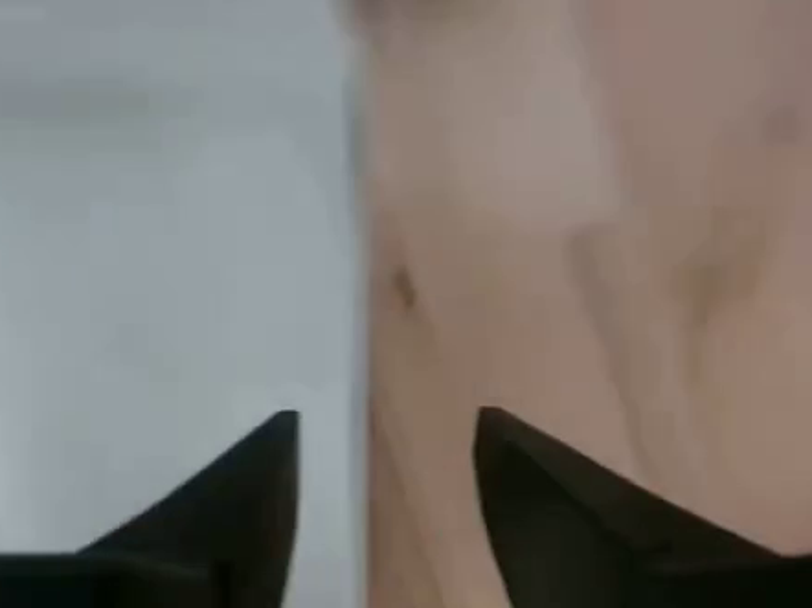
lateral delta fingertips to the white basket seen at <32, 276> Approximately 121 mm to the left.
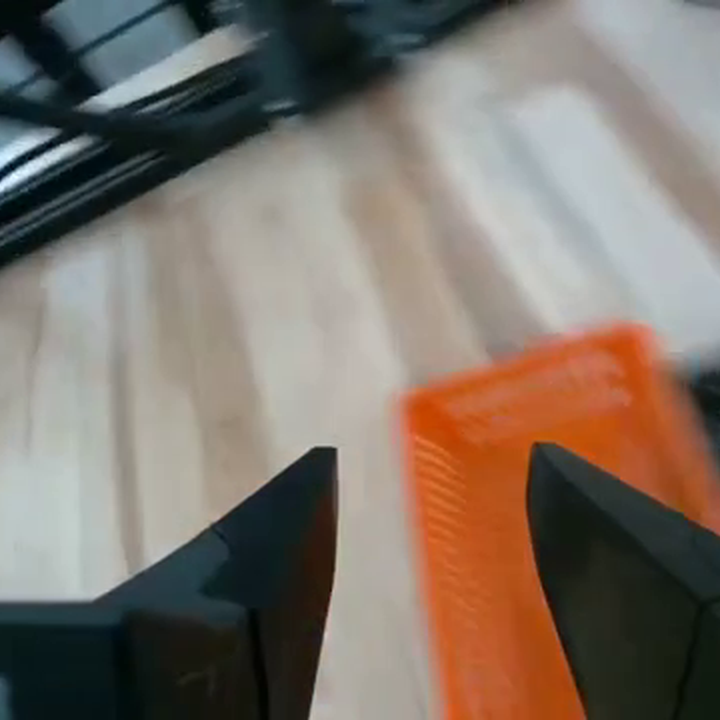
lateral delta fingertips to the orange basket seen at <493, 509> Approximately 50 mm to the right.
